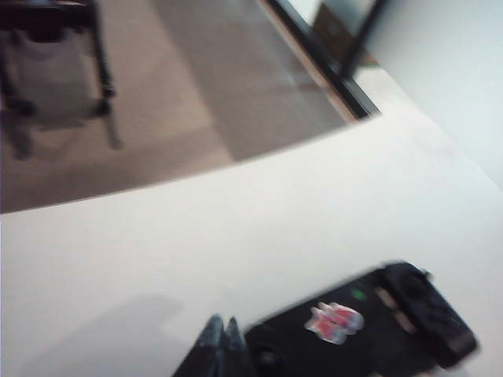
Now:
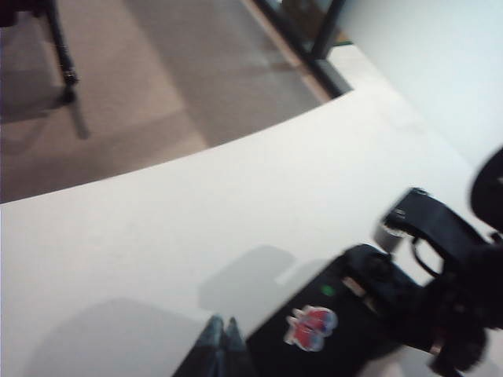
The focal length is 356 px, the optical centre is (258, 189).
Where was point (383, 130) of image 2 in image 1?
[412, 151]
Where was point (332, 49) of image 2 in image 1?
[360, 71]
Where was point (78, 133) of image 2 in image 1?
[112, 143]
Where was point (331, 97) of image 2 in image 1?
[356, 118]
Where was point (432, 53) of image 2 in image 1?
[461, 78]
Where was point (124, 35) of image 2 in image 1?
[159, 53]
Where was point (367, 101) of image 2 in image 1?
[396, 122]
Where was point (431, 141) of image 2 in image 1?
[460, 164]
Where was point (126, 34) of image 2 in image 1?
[161, 51]
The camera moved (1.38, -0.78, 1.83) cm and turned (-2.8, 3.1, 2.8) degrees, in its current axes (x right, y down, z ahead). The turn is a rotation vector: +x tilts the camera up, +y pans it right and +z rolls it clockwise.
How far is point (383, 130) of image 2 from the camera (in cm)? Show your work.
Match in image 1: (412, 151)
Lens distortion: small
Corrected for the turn = (412, 151) rotated by (2.8, -3.1, -2.8) degrees = (388, 127)
Disparity in x = 388 - 383 = 5 px, too small to triangulate
Depth ≈ 52.7 cm
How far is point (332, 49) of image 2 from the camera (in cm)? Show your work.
Match in image 1: (360, 71)
Lens distortion: small
Corrected for the turn = (360, 71) rotated by (2.8, -3.1, -2.8) degrees = (335, 49)
Disparity in x = 335 - 332 = 3 px, too small to triangulate
Depth ≈ 179.6 cm
